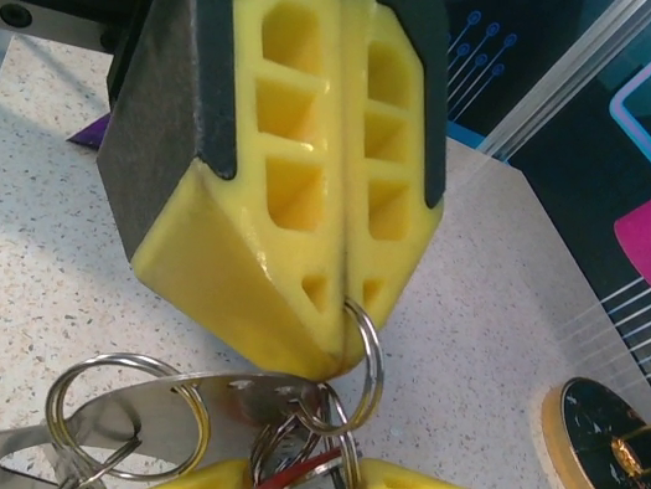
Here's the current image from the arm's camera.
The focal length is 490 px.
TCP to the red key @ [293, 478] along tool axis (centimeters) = 0.5
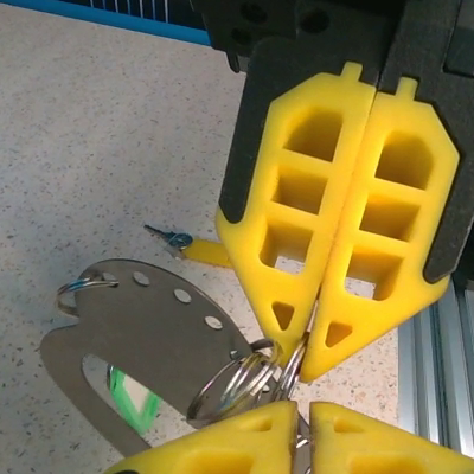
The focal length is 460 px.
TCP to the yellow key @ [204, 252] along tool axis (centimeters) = 24.3
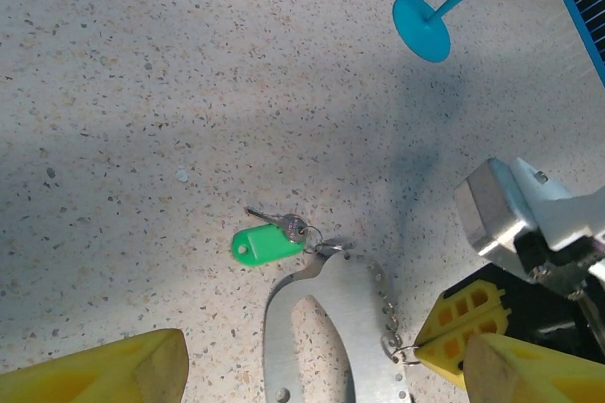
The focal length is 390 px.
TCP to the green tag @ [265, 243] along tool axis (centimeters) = 13.3
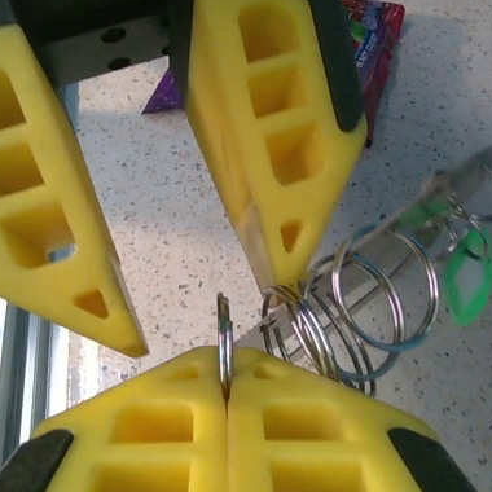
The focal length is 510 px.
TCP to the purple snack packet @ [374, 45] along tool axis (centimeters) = 29.0
